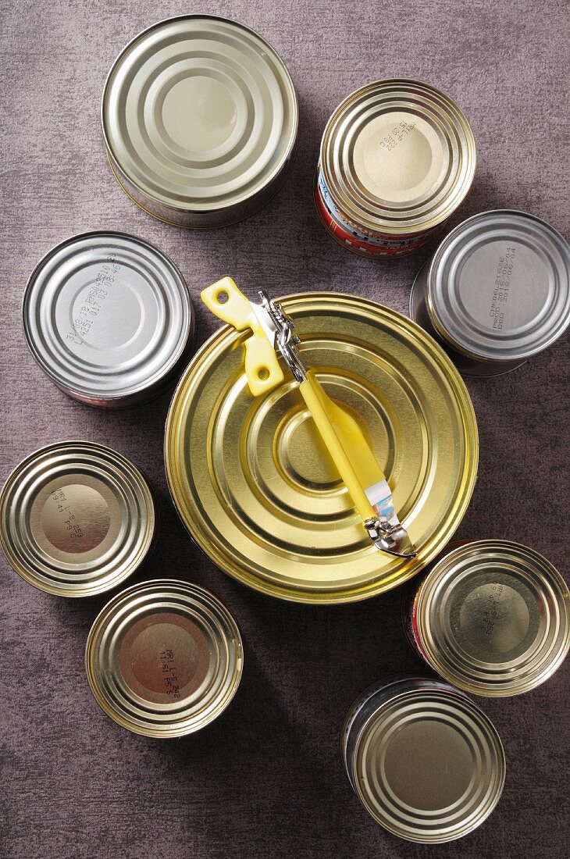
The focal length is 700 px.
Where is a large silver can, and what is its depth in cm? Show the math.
Pixel: (199, 121)
Endpoints: (190, 15), (209, 226)
Size in pixels = √((209 - 190)² + (226 - 15)²) = 212 px
Actual size ≈ 10.8 cm
Distance = focal length · actual size / size in pixels = 700 · 10.8 / 212 = 35.7 cm
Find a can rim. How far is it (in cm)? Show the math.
Pixel: (300, 592)
Endpoints: (179, 515), (475, 414)
Size in pixels = √((475 - 179)² + (515 - 414)²) = 313 px
Actual size ≈ 15.1 cm
Distance = focal length · actual size / size in pixels = 700 · 15.1 / 313 = 33.8 cm
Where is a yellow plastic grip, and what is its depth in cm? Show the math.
Pixel: (343, 444)
Endpoints: (308, 372), (375, 515)
Size in pixels = √((375 - 308)² + (515 - 372)²) = 158 px
Actual size ≈ 7.6 cm
Distance = focal length · actual size / size in pixels = 700 · 7.6 / 158 = 33.7 cm
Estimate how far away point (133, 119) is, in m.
0.357
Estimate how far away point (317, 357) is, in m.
0.347
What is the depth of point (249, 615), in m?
0.391
